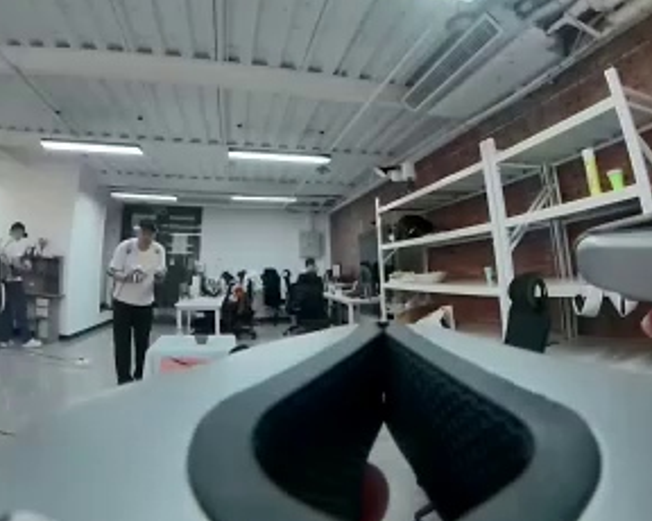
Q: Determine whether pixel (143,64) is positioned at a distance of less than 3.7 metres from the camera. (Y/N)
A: Y
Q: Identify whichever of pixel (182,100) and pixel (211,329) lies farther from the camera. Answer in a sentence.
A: Between pixel (211,329) and pixel (182,100), the one that lies farther from the camera is pixel (211,329).
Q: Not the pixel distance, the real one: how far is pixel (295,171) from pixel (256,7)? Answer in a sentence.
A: The distance from pixel (295,171) to pixel (256,7) is 3.88 metres.
